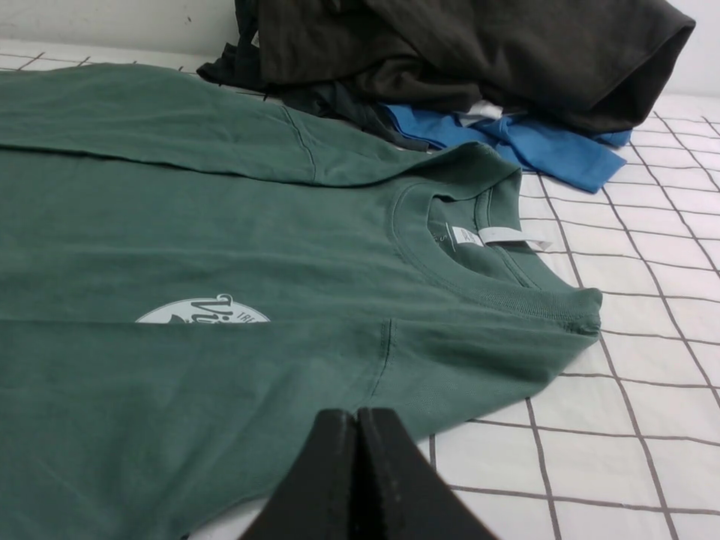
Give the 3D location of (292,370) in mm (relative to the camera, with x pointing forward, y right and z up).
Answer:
(346, -35, -52)

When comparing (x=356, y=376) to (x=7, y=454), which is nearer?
(x=7, y=454)

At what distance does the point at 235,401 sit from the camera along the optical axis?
1.069ft

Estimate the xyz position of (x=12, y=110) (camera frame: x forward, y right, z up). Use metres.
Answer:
(0.569, -0.294, 0.135)

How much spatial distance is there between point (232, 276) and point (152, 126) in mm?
209

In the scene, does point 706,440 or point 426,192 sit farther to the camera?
point 426,192

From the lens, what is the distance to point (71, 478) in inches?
11.14

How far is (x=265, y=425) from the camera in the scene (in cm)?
31.5

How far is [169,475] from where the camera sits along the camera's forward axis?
0.946 ft

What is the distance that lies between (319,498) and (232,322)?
0.986 ft

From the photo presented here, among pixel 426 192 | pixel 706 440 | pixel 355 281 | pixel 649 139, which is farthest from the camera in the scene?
pixel 649 139

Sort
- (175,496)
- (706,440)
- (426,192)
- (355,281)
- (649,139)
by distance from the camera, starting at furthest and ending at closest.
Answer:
1. (649,139)
2. (426,192)
3. (355,281)
4. (706,440)
5. (175,496)

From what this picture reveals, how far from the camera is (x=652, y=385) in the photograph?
36.7cm

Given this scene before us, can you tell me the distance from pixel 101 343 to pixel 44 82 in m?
0.362

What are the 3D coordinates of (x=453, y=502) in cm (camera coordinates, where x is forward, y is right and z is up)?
(8.4, 1.2, -2.9)

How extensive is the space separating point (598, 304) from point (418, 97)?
242 millimetres

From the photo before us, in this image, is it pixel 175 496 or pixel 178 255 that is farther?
pixel 178 255

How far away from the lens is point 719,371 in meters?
0.380

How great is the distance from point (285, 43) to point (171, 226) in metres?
0.225

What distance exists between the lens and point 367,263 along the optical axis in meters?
0.435

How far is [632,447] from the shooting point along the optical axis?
331mm

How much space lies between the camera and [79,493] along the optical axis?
0.912 feet

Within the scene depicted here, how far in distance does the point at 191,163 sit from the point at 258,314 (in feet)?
0.608
